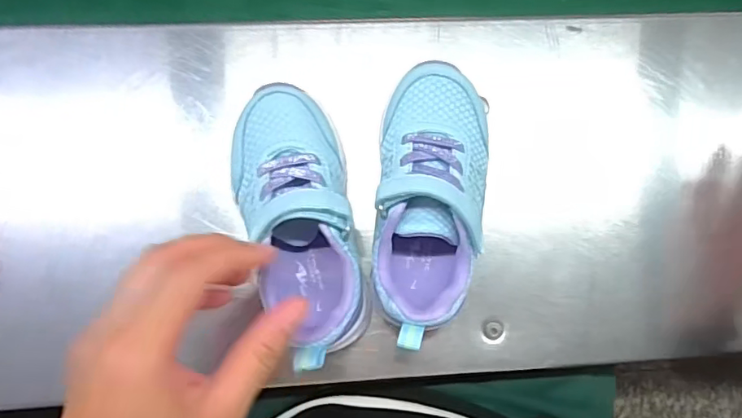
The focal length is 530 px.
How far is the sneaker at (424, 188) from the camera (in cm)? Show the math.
Edges: (437, 61), (417, 350)
True size across the line of sight ≈ 17.3 cm
Size in the image = √((437 - 417)² + (350 - 61)²) = 290 px
Depth = focal length · true size / size in the image = 530 · 17.3 / 290 = 31.6 cm
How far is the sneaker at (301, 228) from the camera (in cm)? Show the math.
Edges: (274, 82), (319, 368)
True size across the line of sight ≈ 16.9 cm
Size in the image = √((319 - 274)² + (368 - 82)²) = 290 px
Depth = focal length · true size / size in the image = 530 · 16.9 / 290 = 30.9 cm
